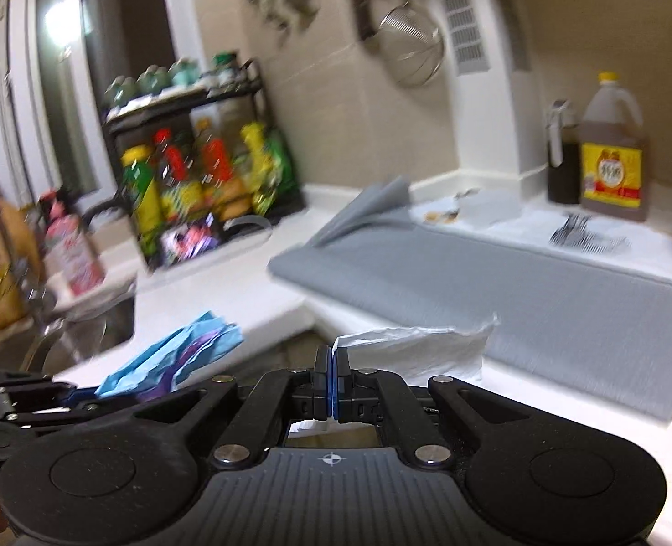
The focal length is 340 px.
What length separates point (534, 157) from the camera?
0.590 metres

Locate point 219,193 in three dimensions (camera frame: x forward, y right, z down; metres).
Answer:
(0.757, -0.274, -0.188)

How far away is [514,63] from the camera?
50.0 centimetres

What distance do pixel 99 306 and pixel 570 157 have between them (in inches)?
40.17

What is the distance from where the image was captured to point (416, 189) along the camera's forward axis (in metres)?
0.629

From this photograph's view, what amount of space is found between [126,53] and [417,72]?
855mm

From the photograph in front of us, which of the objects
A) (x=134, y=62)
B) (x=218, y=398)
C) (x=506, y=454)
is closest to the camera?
(x=506, y=454)

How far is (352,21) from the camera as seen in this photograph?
47.4 cm

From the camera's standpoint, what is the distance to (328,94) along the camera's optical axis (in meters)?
0.608

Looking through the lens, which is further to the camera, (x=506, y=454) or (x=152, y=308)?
(x=152, y=308)

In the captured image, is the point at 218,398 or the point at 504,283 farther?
the point at 504,283

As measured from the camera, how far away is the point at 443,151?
0.656m

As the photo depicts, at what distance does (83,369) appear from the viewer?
14.82 inches

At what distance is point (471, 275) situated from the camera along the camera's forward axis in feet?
1.232

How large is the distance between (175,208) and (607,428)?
0.823 metres

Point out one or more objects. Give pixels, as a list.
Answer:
- white paper towel [427,348]

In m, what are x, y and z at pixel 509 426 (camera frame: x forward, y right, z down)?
(0.061, 0.037, 0.033)

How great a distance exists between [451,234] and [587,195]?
29.1 cm
